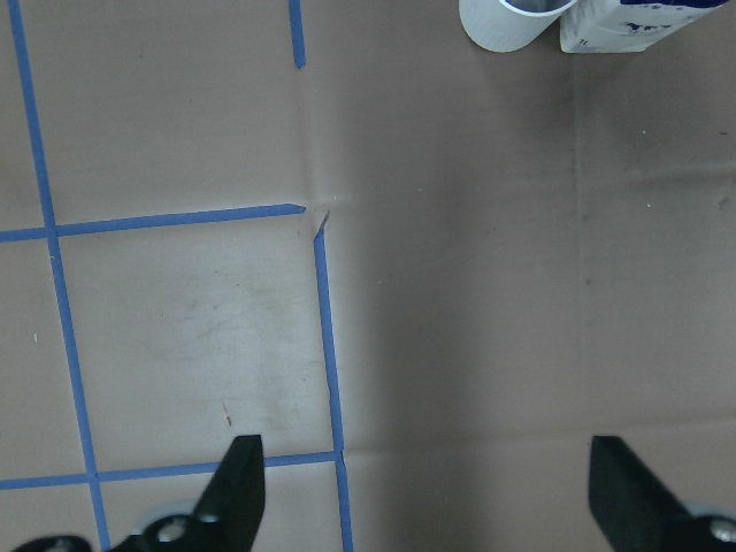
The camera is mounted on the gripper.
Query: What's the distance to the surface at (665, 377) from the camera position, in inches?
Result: Around 20 in.
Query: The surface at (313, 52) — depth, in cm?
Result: Around 46 cm.
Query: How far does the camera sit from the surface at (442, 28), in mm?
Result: Around 458 mm.
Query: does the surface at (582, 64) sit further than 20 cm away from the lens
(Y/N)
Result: Y.
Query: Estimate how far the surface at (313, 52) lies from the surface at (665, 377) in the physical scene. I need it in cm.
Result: Around 44 cm.
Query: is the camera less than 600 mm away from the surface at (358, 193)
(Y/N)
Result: Y.
